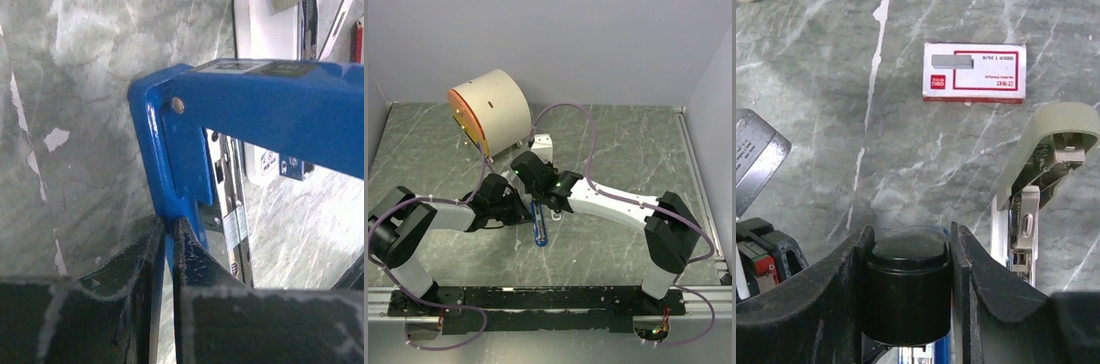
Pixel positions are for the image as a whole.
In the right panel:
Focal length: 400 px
<question>Can you estimate how wide the red-and-white staple box at (975, 73) actually is?</question>
<answer>3.9 cm</answer>
<question>quick check: the red-and-white staple box at (975, 73) or the round black end cap at (907, 286) closer to cam?</question>
<answer>the round black end cap</answer>
<question>Distance between the grey-green stapler at (1049, 149) and the red-and-white staple box at (975, 73) please</question>
<answer>11.1 cm</answer>
